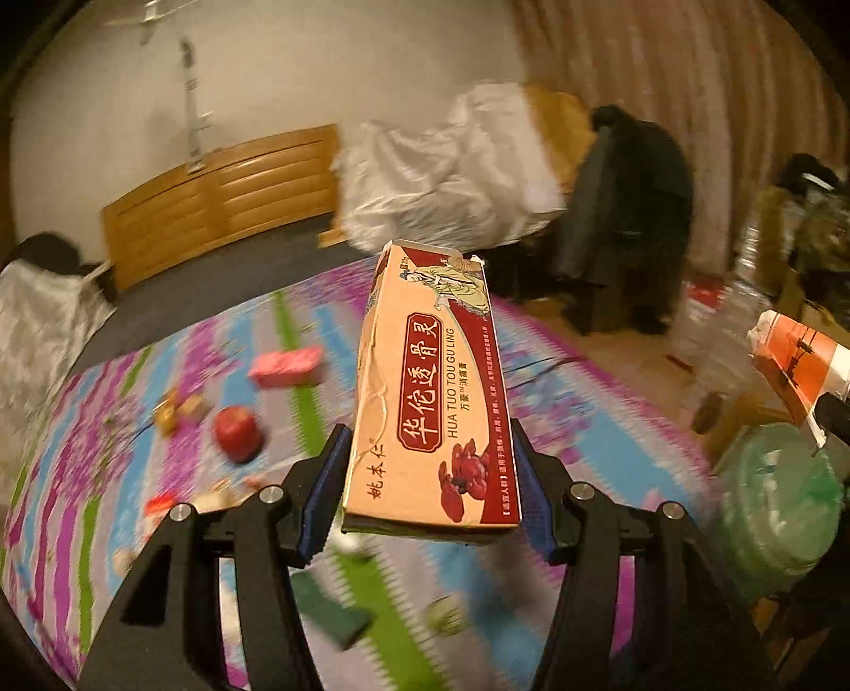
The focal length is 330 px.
Question: Give the position of the apple in the camera frame (x right, y up, z backward), in inches.
Answer: (-10.0, -4.3, -14.7)

